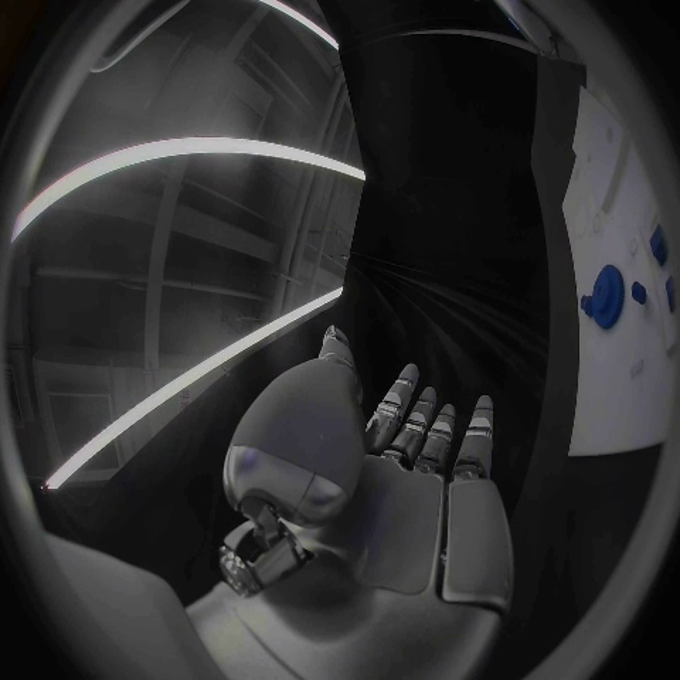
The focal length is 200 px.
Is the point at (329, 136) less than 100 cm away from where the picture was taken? No.
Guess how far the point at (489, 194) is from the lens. ~77 cm.
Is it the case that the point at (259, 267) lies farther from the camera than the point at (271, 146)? Yes.
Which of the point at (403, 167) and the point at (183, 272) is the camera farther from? The point at (183, 272).
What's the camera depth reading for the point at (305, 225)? ~236 cm.
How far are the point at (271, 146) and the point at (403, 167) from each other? ~98 cm.
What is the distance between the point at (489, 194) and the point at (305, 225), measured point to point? ~215 cm.
